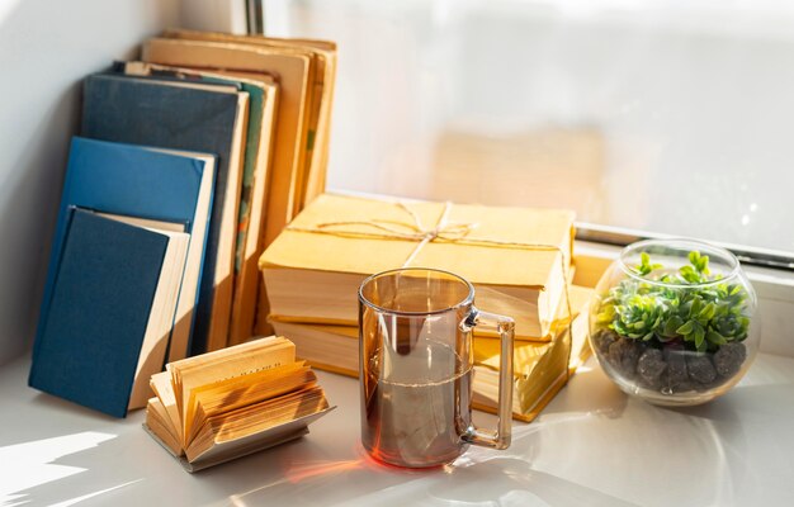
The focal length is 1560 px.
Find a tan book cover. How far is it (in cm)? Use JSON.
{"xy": [249, 186], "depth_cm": 106.2}
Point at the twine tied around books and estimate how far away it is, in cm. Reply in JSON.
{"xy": [433, 235], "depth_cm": 105.9}
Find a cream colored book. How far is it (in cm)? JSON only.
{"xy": [234, 402], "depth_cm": 92.8}
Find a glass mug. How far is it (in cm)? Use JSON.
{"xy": [425, 366], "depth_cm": 92.1}
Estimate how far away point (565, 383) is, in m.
1.042
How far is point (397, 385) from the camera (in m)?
0.922
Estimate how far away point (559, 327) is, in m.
1.021
